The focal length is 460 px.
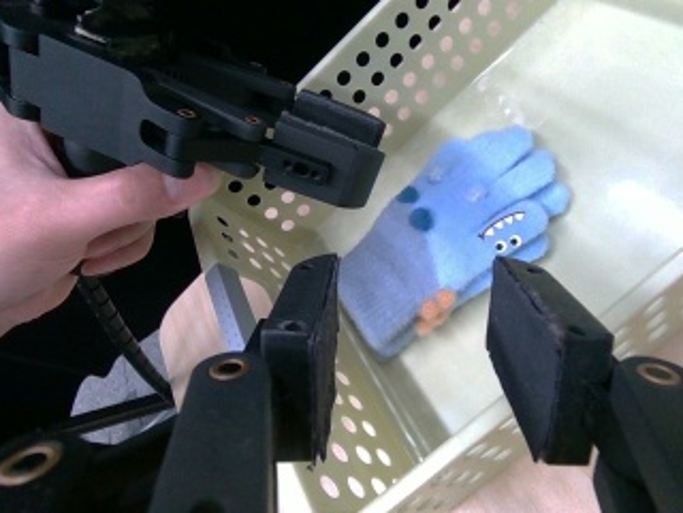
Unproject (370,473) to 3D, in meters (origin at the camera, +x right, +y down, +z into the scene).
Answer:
(0.012, 0.087, 0.185)

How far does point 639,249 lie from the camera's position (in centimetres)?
19.6

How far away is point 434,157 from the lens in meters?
0.27

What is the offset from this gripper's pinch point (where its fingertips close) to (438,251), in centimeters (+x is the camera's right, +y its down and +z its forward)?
(3.3, -1.1, 11.7)

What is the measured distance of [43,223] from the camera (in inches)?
6.87

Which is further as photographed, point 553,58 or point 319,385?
point 553,58

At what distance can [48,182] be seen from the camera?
0.17m

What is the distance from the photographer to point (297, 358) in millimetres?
73

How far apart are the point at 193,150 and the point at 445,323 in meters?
0.15

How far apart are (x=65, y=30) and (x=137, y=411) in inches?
46.26

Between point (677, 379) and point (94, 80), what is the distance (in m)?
0.16

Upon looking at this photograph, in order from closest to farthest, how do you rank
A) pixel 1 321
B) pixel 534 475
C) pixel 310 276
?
pixel 310 276, pixel 534 475, pixel 1 321

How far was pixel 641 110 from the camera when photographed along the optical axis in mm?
222

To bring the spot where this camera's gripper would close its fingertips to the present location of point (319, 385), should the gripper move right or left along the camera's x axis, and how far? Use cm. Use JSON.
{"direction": "left", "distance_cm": 1.9}

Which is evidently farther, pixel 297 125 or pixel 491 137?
pixel 491 137

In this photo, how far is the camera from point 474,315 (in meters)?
0.23

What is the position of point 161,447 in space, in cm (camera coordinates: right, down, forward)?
(-2.5, 2.7, 6.6)

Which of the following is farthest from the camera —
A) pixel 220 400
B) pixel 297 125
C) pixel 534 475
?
pixel 534 475

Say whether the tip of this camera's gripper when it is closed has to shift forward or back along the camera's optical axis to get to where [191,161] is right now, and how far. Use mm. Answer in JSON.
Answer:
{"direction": "forward", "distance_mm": 38}

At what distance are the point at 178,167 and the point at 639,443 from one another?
0.14m

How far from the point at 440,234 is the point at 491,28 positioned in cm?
14.6

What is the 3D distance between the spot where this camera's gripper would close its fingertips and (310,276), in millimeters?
28

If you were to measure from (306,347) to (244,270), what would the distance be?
0.602ft

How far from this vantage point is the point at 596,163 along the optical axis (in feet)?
0.74

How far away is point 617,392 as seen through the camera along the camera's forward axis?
66mm

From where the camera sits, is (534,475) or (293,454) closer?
(293,454)

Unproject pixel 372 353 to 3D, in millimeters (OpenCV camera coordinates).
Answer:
(17, 53, 250)
